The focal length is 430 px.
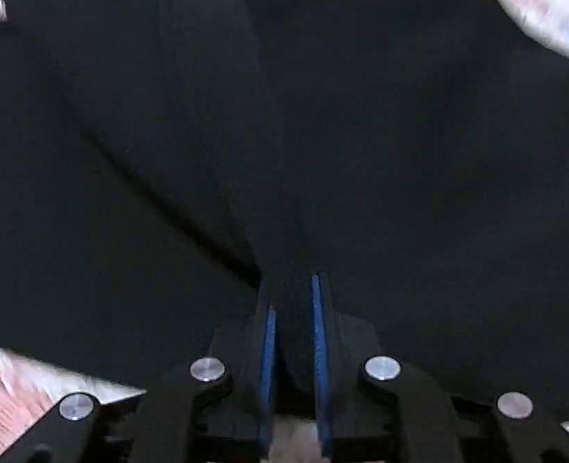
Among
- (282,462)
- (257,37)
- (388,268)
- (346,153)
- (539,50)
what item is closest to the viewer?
(282,462)

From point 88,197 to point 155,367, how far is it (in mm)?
73

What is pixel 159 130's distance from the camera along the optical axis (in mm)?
171

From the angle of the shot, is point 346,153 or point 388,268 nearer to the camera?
point 388,268

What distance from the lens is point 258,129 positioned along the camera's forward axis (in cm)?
17.8

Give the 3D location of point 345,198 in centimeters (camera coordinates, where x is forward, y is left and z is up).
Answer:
(17.2, -2.5, 1.3)

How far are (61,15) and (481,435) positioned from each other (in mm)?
267

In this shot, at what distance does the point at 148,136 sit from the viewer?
16.9 centimetres

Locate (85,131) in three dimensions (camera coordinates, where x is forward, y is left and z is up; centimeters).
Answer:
(17.4, 9.0, 4.3)

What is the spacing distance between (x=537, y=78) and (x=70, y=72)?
0.278 metres

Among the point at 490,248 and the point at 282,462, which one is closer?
the point at 282,462

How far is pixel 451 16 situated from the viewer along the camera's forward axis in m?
0.241

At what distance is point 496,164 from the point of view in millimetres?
191

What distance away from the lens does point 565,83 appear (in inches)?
9.09

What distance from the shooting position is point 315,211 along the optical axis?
167 mm

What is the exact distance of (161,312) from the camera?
14.4 cm

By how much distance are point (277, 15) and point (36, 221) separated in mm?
172

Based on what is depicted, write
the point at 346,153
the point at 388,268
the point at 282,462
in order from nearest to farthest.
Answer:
the point at 282,462 → the point at 388,268 → the point at 346,153

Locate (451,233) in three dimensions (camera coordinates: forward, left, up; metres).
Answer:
(0.170, -0.070, -0.002)

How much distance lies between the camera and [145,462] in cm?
5.7

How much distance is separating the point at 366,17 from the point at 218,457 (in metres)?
0.241

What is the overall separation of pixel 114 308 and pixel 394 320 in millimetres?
100

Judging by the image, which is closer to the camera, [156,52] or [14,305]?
[14,305]
